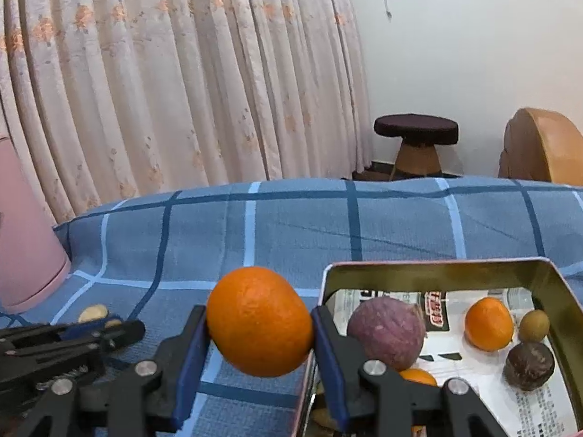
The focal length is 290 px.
width of the large orange at pixel (257, 319) - 0.036 m
closer one (the purple fruit at pixel (389, 327), the tall pink cylinder) - The purple fruit
measured distance the large orange at pixel (257, 319) to the stool at pixel (420, 133) - 1.925 m
3D dist the purple fruit at pixel (389, 327) to the tall pink cylinder at pixel (31, 252) - 0.402 m
range to the stool at pixel (420, 133) - 1.553 m
